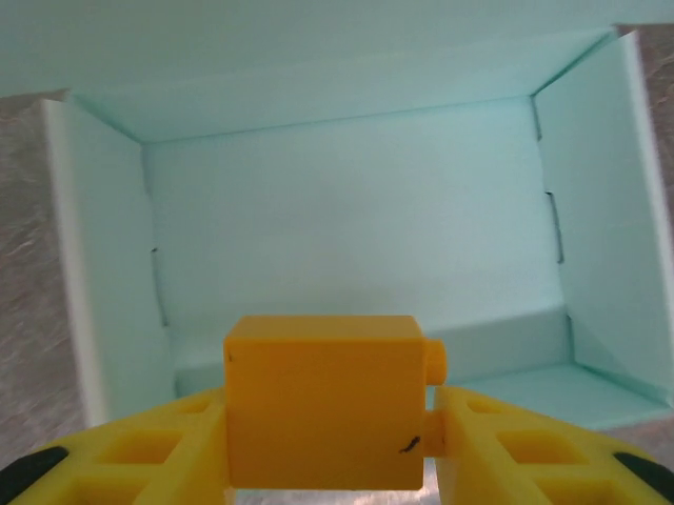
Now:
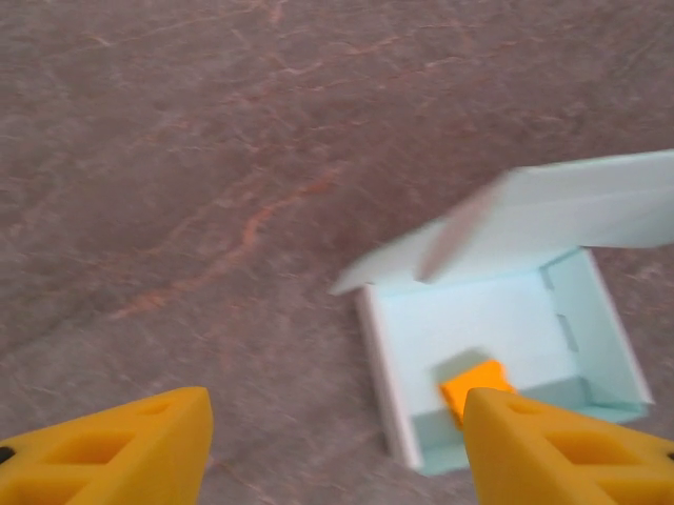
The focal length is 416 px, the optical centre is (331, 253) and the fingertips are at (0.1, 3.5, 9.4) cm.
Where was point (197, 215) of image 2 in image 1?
out of view
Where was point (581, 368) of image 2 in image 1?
[565, 295]
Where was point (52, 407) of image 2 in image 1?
out of view
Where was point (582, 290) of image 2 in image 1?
[599, 138]
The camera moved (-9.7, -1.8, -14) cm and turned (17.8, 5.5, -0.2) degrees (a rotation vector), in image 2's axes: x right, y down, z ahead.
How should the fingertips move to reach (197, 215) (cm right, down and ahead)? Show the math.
Match in image 1: out of view, so can't triangulate
Estimated depth ≈ 27.9 cm
Right of the camera = (x − centre x) × depth ÷ focal length = (197 − 331) × 27.9 ÷ 416 = -9.0 cm
Down from the camera = (y − centre y) × depth ÷ focal length = (215 − 253) × 27.9 ÷ 416 = -2.5 cm
From the fingertips = (right, down, depth) − fingertips = (-9.0, -2.5, 27.9) − (0.1, 3.5, 9.4) = (-9.1, -6.0, 18.5) cm
Between the fingers? no
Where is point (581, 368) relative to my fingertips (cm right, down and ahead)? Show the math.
Match in image 1: (565, 295)
Lens distortion: small
Without the rotation = (565, 295) rotated by (-17.8, -5.5, 0.2) degrees = (531, 430)
Parallax in y = 430 − 368 = 62 px
Pixels from centre = 430 − 253 = 177 px
Depth = (focal length × move down − pixels from centre × move ahead) ÷ parallax = (416 × (-1.8) − 177 × (-14)) ÷ 62 = (-748.8 − (-2478)) ÷ 62 = 1729.2 ÷ 62 = 27.9 cm
Right of the camera ≈ 17.0 cm
Down from the camera ≈ 7.8 cm
From the fingertips = (right, down, depth) − fingertips = (17.0, 7.8, 27.9) − (0.1, 3.5, 9.4) = (16.9, 4.3, 18.5) cm
Between the fingers? no
